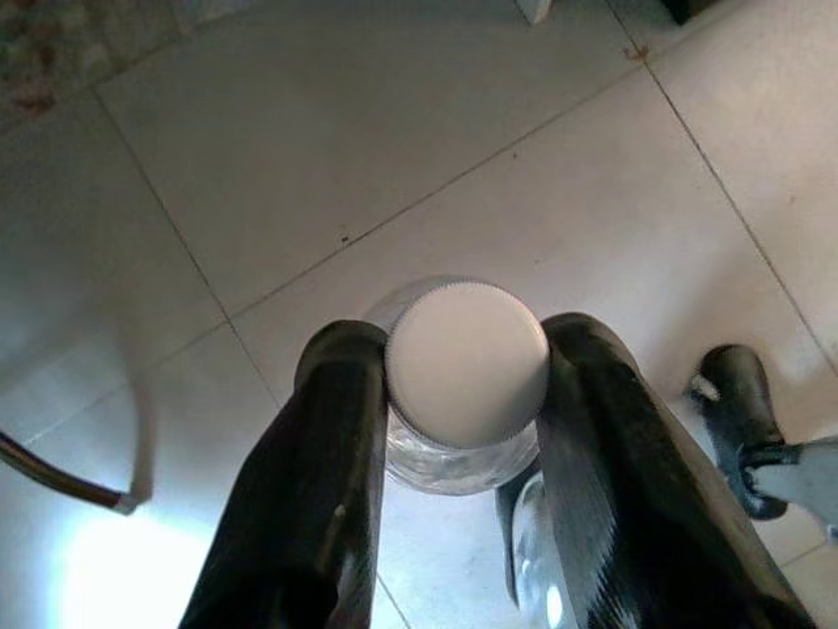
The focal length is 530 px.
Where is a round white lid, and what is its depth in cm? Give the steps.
Pixel: (466, 347)
Endpoints: (466, 282), (466, 447)
Size in pixels = 447 - 282 = 165 px
Actual size: about 2.7 cm
Depth = focal length * actual size / size in pixels = 530 * 2.7 / 165 = 8.7 cm
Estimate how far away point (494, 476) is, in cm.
12.0
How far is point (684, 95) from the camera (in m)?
0.613
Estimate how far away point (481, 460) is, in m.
0.114
